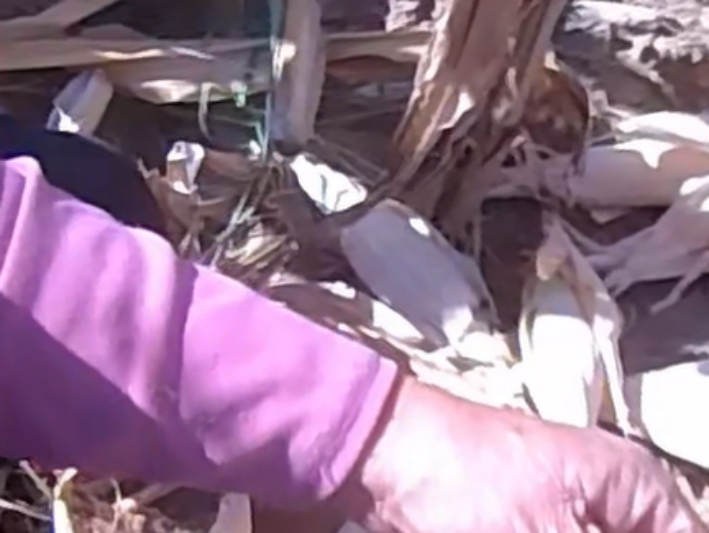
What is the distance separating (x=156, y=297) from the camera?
1.170 feet

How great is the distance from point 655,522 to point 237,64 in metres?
0.62

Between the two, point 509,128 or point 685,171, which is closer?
point 509,128

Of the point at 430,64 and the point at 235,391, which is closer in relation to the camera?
the point at 235,391

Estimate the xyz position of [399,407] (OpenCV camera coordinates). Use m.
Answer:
(0.014, 0.045, 0.353)

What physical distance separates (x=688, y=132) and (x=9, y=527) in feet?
2.09

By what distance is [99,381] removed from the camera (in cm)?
35.5

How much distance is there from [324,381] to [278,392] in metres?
0.01

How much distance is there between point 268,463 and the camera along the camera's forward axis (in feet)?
1.18

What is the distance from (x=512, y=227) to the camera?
3.242ft

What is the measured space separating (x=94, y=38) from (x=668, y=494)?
0.68 meters

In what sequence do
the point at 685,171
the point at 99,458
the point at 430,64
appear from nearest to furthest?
the point at 99,458
the point at 430,64
the point at 685,171

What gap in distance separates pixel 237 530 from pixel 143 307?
1.487 feet

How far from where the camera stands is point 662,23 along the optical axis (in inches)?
40.33

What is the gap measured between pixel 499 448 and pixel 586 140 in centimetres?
63.7

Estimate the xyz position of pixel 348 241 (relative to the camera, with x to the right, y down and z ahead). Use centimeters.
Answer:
(-0.6, -2.1, 88.8)

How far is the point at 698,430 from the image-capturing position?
0.80 meters

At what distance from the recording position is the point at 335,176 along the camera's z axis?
926 mm

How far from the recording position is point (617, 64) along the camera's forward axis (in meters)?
1.00

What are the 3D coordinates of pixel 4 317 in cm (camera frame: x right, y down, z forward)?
(-11.5, 1.7, 34.5)

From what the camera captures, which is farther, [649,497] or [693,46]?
[693,46]

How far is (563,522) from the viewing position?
1.101 ft

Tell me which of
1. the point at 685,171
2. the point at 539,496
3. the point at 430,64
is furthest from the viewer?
the point at 685,171
